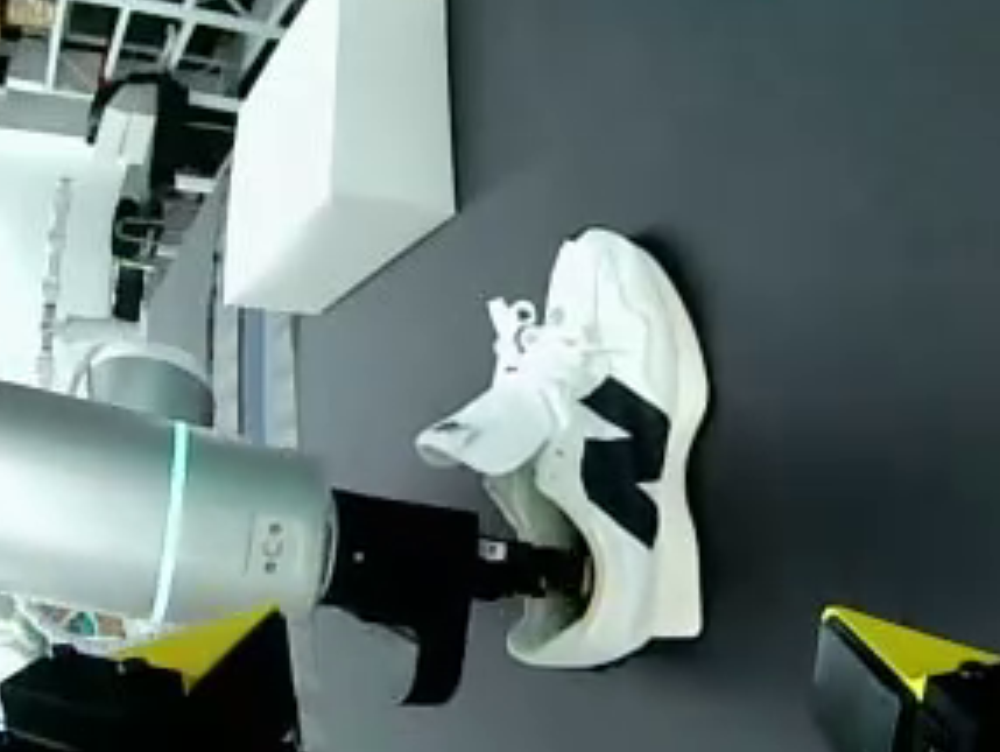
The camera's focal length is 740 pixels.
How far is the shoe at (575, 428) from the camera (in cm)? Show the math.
Physical size ≈ 24.2 cm
Edges: (518, 306), (673, 639)
Size in pixels = sqrt((673 - 518)^2 + (639 - 306)^2) = 367 px
Distance from the camera = focal length * physical size / size in pixels = 740 * 24.2 / 367 = 48.8 cm
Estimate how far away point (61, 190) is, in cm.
347.1
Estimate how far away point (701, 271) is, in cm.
48.3
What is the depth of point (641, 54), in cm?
53.7
